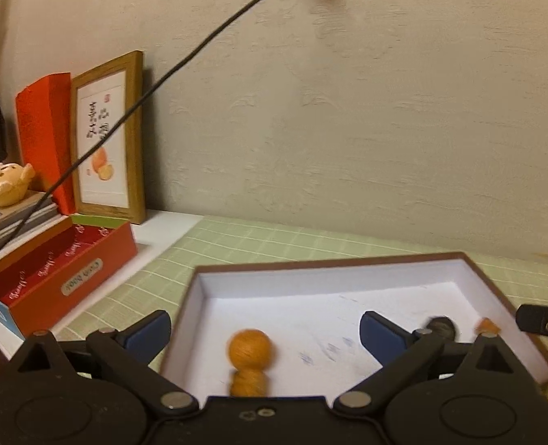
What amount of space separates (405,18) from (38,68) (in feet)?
3.30

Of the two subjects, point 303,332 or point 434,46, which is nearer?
point 303,332

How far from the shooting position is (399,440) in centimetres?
4.3

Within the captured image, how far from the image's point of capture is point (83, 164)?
604 mm

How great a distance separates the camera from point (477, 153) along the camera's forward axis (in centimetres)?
37.7

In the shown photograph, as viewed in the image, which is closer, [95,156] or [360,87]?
[360,87]

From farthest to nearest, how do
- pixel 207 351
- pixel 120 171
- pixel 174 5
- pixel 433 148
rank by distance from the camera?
pixel 120 171, pixel 174 5, pixel 433 148, pixel 207 351

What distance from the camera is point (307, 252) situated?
429 millimetres

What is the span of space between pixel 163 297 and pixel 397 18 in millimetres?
509

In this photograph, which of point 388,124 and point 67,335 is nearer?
point 67,335

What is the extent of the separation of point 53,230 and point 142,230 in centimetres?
17.7

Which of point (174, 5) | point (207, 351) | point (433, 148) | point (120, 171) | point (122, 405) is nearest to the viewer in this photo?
point (122, 405)

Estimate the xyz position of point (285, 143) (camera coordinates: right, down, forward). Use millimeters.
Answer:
(19, -132, 492)

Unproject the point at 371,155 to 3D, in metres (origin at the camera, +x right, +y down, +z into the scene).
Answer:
(0.151, -0.105, 0.447)

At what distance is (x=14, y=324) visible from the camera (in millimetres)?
233

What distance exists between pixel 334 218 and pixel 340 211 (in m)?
0.02

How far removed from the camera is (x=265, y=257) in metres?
0.42

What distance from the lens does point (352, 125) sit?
44.1 cm

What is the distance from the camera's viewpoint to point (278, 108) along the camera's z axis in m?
0.47

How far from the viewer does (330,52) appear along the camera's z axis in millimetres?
406

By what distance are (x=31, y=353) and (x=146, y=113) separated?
601 millimetres

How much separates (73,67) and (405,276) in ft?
2.88

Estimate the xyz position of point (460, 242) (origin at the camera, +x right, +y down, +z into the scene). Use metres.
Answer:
(0.313, 0.029, 0.436)
